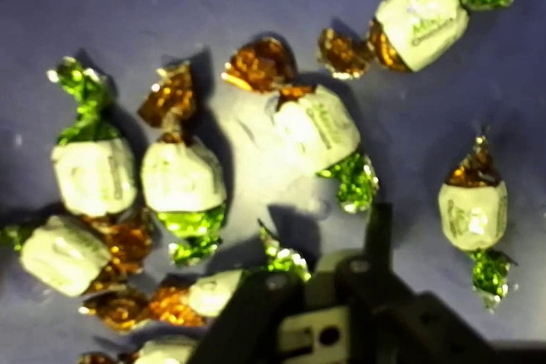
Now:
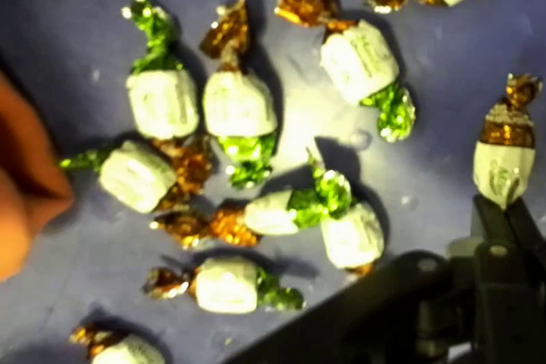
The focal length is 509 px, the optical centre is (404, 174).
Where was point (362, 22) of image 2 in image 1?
[319, 88]
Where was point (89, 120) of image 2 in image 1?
[10, 191]
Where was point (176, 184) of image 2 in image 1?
[110, 264]
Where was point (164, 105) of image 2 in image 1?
[96, 179]
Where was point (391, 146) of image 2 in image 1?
[352, 216]
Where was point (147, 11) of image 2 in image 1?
[77, 74]
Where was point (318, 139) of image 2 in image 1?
[272, 207]
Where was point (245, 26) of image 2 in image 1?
[189, 91]
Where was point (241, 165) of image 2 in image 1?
[185, 241]
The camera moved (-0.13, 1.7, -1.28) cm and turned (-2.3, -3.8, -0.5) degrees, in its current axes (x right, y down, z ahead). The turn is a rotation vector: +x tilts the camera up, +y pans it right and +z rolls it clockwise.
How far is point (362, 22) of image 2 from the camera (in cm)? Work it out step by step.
Same point in image 1: (319, 88)
Lens distortion: small
Without the rotation = (319, 88) rotated by (2.3, 3.8, 0.5) degrees = (354, 67)
Parallax in y = 67 - 22 = 45 px
Pixels from centre = 67 - 174 = -107 px
Depth = (focal length · move down - pixels from centre · move ahead) / parallax = (509 · 1.7 - (-107) · (-1.28)) / 45 = (865.3 - 136.96) / 45 = 728.34 / 45 = 16.2 cm
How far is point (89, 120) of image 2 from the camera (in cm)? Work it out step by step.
Same point in image 1: (10, 191)
Lens distortion: small
Without the rotation = (10, 191) rotated by (2.3, 3.8, 0.5) degrees = (62, 167)
Parallax in y = 167 - 120 = 47 px
Pixels from centre = 167 - 174 = -7 px
Depth = (focal length · move down - pixels from centre · move ahead) / parallax = (509 · 1.7 - (-7) · (-1.28)) / 47 = (865.3 - 8.96) / 47 = 856.34 / 47 = 18.2 cm
